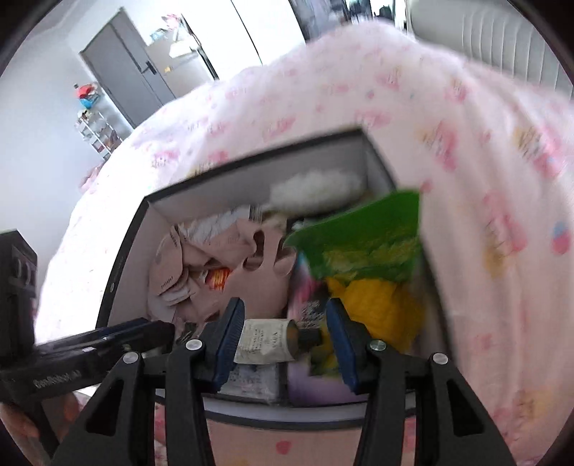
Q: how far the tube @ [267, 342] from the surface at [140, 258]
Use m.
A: 0.162
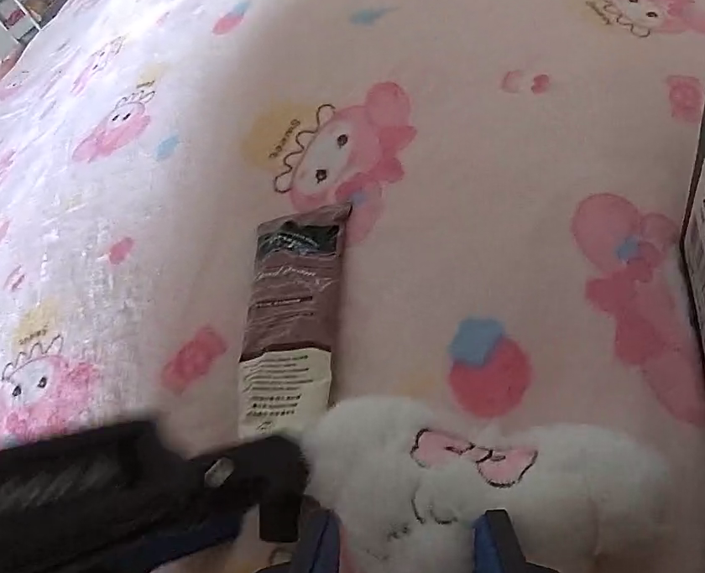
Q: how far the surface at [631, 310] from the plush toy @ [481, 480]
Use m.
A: 0.083
